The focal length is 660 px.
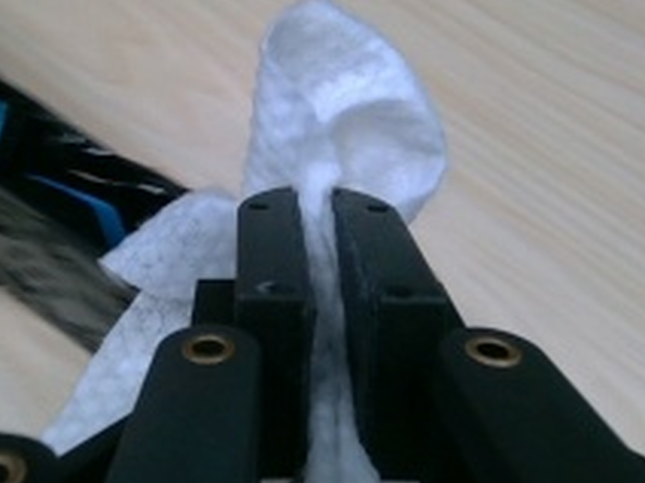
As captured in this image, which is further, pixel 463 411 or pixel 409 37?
pixel 409 37

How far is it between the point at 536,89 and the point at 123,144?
5.90 inches

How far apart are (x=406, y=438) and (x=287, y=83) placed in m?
0.10

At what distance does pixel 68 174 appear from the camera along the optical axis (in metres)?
0.15

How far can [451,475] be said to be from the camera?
2.77 inches

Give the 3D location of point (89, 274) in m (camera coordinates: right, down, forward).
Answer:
(-0.050, 0.007, 0.139)

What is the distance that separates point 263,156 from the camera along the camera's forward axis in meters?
0.14

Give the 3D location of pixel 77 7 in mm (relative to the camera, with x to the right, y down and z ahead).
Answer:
(-97, -93, 247)

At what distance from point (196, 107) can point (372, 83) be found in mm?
91

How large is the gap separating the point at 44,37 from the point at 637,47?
0.23 meters

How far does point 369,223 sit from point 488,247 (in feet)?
0.39

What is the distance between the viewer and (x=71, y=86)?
0.735ft

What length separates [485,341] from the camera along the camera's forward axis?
73mm

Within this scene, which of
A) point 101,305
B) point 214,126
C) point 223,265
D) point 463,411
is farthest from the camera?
point 214,126

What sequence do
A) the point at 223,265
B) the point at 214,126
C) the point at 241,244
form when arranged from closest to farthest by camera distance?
the point at 241,244
the point at 223,265
the point at 214,126

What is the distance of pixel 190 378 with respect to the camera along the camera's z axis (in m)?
0.07

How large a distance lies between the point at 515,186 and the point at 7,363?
162mm

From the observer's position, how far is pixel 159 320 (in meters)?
0.12

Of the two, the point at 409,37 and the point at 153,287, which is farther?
the point at 409,37

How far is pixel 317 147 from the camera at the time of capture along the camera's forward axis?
0.460 feet

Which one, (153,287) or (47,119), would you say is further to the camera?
(47,119)

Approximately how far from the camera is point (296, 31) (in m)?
0.16

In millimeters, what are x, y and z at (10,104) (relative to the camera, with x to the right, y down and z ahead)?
(-73, -32, 146)
